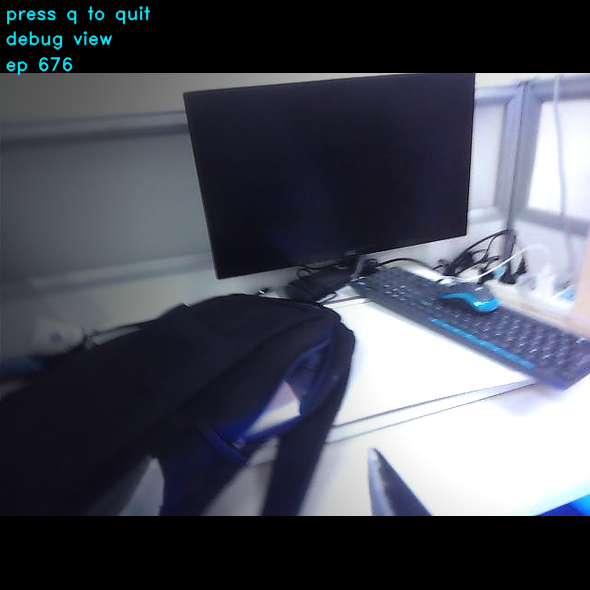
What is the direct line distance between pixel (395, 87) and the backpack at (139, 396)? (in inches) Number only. 25.2
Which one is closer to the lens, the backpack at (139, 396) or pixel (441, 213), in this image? backpack at (139, 396)
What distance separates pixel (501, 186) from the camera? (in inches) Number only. 39.3
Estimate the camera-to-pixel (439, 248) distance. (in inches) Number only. 39.5
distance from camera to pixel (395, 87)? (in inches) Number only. 28.7
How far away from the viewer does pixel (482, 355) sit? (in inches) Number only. 25.2
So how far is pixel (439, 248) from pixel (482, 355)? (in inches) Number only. 16.5
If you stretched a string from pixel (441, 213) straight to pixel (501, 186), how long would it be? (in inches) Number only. 10.0
